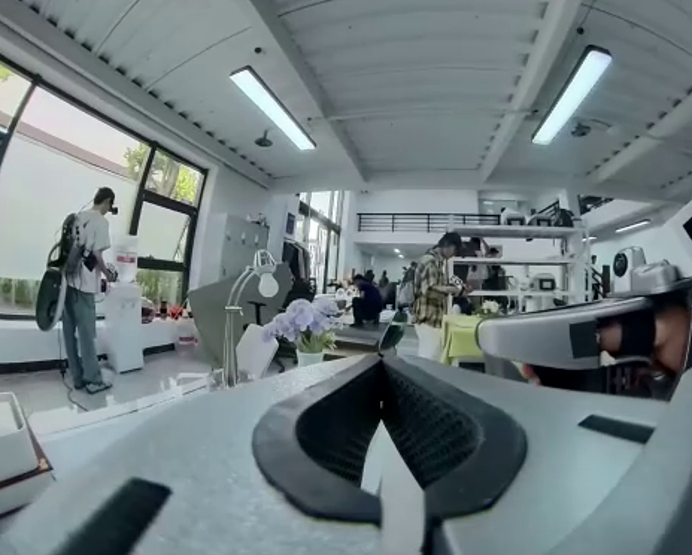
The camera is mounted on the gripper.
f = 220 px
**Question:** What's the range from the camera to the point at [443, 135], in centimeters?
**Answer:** Maybe 218.2 centimeters.

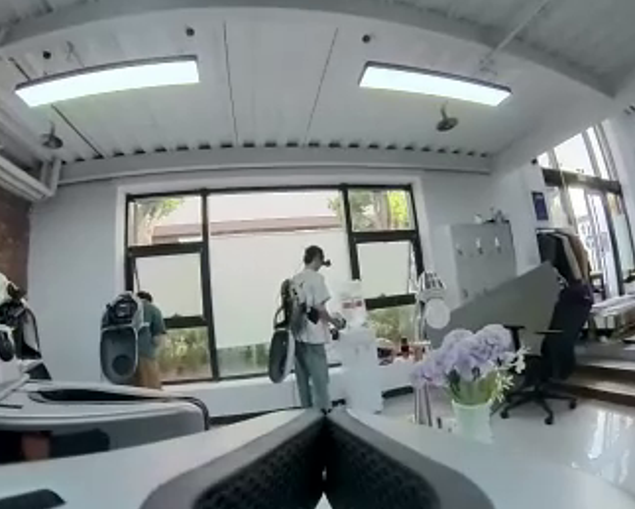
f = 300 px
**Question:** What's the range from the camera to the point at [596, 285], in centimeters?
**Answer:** Maybe 389.3 centimeters.

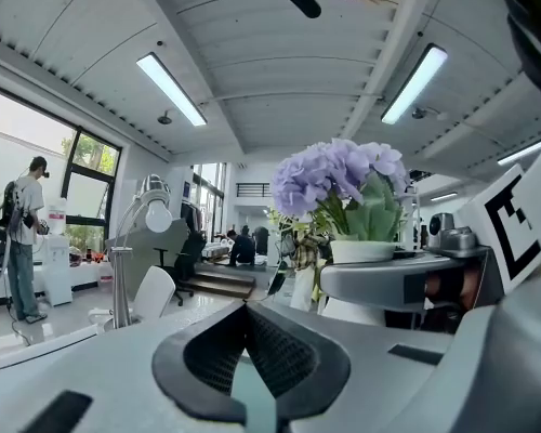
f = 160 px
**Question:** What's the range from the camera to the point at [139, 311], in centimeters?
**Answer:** Maybe 63.7 centimeters.

